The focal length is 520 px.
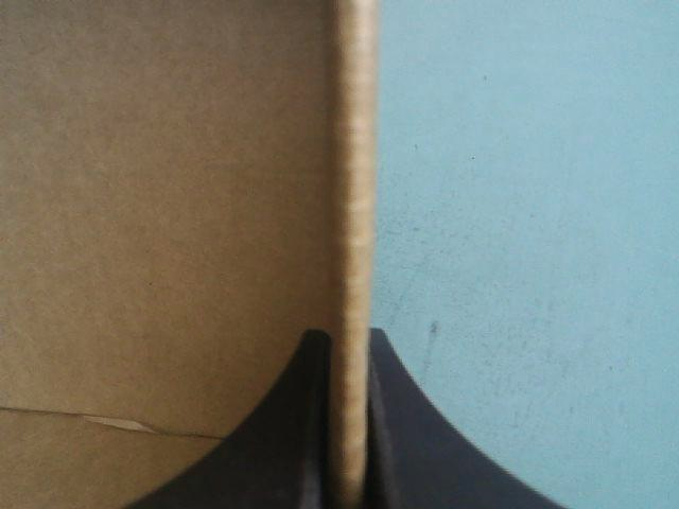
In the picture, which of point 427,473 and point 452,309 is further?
point 452,309

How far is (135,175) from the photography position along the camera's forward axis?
0.16 metres

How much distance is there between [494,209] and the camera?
41.3 cm

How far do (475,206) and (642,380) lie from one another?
17.4 cm

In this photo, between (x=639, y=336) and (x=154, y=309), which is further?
(x=639, y=336)

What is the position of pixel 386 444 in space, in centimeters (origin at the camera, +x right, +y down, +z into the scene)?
(0.7, 3.1, 7.6)

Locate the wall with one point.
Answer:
(352, 159)

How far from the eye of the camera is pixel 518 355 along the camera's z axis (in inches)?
15.22

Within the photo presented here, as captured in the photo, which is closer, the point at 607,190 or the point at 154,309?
the point at 154,309

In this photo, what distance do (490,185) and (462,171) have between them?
0.03 m

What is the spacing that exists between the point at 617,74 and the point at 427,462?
466 millimetres

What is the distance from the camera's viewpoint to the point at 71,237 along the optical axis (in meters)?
0.17

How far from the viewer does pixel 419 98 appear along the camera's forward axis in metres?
0.43

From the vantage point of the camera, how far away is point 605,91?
0.44 m

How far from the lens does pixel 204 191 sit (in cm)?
15.9

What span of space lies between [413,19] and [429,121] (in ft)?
0.31

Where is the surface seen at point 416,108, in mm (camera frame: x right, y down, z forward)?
(64, -99, 429)

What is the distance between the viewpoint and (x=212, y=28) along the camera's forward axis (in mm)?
150
